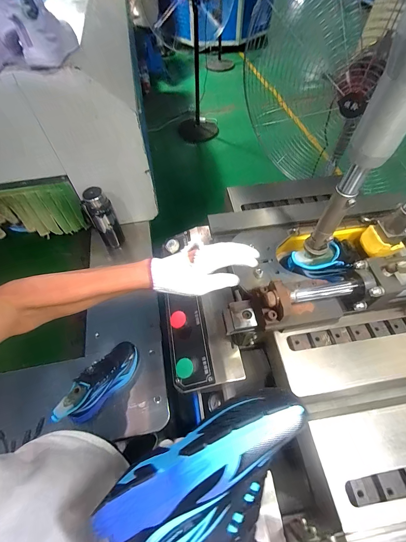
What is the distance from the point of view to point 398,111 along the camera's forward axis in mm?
299

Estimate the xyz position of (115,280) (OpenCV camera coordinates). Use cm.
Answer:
(-14.0, 1.6, 41.4)

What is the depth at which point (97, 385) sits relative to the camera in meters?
0.66

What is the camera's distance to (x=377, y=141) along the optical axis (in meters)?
0.33

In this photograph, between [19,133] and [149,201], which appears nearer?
[19,133]

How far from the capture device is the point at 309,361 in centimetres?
46.6

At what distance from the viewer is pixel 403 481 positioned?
1.151ft

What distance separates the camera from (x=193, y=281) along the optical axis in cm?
42.2

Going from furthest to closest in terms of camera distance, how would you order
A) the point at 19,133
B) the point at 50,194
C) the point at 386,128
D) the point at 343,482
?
the point at 50,194 → the point at 19,133 → the point at 343,482 → the point at 386,128

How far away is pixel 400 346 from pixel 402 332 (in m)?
0.04

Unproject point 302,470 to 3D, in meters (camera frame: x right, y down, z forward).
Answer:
(0.217, 0.436, 0.567)

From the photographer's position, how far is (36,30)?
569 millimetres

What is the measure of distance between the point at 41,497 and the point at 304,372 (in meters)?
0.40

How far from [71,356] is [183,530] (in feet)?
2.24

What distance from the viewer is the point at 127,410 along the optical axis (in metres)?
0.70

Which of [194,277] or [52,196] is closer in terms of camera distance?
[194,277]

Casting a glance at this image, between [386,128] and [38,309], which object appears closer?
[386,128]

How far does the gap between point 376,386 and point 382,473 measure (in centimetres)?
12.8

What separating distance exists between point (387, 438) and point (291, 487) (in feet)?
0.89

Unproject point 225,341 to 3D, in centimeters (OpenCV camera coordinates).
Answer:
(5.0, 15.5, 56.7)

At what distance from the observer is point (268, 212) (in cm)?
63.2

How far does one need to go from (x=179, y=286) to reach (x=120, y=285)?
95 mm

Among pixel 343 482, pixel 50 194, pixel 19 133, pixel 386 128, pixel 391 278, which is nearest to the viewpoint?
pixel 386 128
